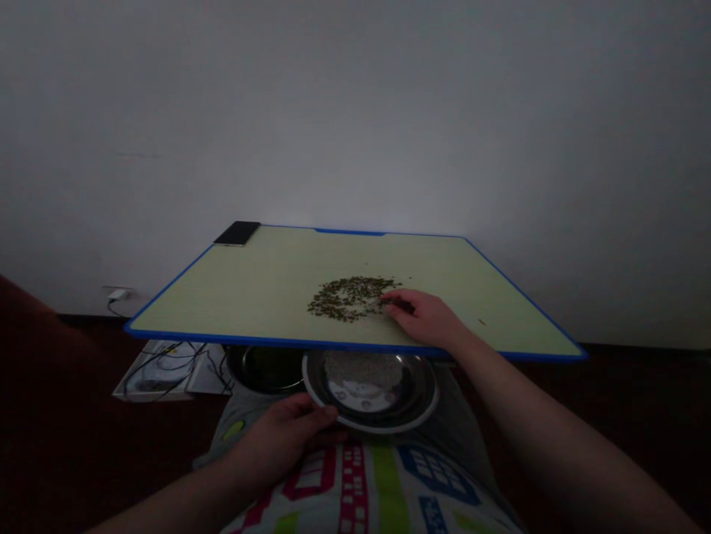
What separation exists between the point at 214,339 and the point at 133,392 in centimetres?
77.7

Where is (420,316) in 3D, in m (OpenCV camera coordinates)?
(0.084, 0.087, 0.322)

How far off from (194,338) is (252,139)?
676mm

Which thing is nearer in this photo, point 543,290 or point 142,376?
point 543,290

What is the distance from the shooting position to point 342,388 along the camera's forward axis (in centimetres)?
32.5

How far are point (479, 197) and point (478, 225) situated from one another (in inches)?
3.60

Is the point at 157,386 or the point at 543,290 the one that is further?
the point at 157,386

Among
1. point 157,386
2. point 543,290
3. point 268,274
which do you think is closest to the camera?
point 268,274

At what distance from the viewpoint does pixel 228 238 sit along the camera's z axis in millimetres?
525

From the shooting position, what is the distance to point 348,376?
0.343 meters

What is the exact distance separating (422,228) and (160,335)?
24.82 inches

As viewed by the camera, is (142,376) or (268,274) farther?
(142,376)

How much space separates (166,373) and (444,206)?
115.9 cm

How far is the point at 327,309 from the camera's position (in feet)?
1.208

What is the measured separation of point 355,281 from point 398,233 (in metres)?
0.291

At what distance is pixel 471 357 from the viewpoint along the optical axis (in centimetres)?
29.6

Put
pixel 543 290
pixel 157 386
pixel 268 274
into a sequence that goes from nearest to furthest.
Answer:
pixel 268 274
pixel 543 290
pixel 157 386

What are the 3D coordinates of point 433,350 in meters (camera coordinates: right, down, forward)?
(0.103, 0.149, 0.328)

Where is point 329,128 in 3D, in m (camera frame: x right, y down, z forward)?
(-0.069, -0.466, 0.602)

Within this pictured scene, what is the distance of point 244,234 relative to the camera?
548 mm

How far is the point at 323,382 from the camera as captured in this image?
312 millimetres

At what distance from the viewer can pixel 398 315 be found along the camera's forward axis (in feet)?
1.108

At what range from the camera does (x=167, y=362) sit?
31.01 inches
